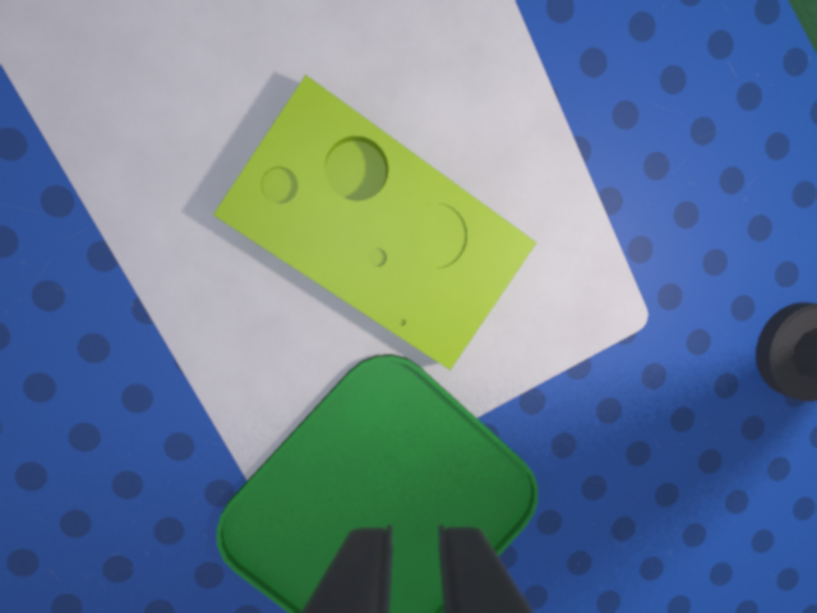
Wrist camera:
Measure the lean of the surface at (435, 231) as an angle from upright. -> About 90°.
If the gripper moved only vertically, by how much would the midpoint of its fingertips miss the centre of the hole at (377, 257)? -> About 4 centimetres.
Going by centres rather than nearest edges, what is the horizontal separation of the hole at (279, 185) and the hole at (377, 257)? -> About 9 centimetres.
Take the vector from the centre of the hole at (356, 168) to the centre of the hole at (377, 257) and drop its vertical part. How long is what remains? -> About 7 centimetres.
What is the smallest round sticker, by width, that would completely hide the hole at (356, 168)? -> About 5 centimetres.
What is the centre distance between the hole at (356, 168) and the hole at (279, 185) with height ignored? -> About 6 centimetres.
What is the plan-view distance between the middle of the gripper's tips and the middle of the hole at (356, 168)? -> About 11 centimetres.
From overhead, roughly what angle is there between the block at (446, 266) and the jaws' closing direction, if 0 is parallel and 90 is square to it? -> About 35°.
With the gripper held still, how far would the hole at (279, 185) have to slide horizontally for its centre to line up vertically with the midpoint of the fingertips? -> About 11 centimetres.
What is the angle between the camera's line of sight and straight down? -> About 10°.
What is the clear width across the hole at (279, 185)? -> About 3 centimetres.
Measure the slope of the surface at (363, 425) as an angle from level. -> About 0°.
